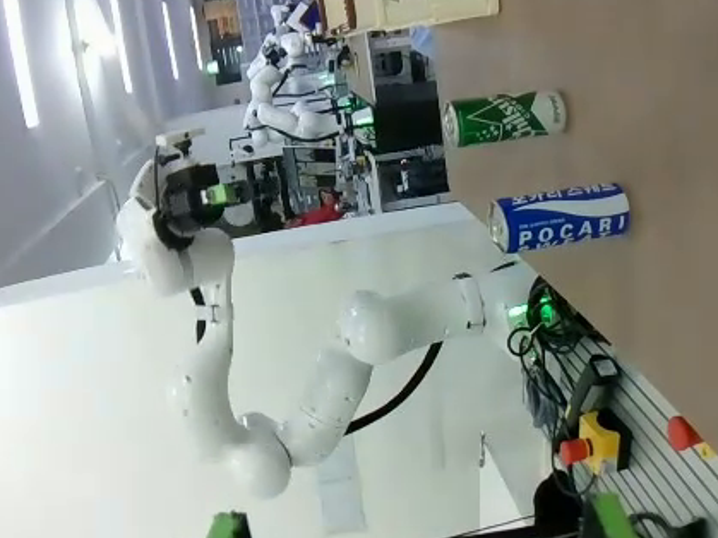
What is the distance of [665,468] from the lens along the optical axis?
73.1 cm

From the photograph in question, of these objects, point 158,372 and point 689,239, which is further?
point 158,372

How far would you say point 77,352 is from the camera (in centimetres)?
206.5

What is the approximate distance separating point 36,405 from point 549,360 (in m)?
1.912

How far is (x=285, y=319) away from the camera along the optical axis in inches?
82.58

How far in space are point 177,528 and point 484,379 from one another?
1.422m

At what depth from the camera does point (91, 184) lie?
3.569m

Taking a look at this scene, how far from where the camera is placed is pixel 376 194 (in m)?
3.024

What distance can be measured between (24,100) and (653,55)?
314.5 centimetres

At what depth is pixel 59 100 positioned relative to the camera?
10.600 ft

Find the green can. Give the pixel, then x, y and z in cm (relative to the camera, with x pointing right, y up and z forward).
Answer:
[506,120], at (15.1, 15.6, 62.1)

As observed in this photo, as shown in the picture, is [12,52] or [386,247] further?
[12,52]

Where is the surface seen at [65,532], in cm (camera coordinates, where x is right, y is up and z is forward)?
(-129.0, -111.6, 232.5)

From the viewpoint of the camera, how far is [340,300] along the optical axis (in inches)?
82.52

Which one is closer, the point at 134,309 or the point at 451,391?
the point at 134,309

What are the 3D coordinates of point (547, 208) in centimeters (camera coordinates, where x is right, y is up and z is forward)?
(16.8, 5.6, 53.7)

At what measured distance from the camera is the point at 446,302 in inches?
42.66

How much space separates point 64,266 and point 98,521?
4.554 feet
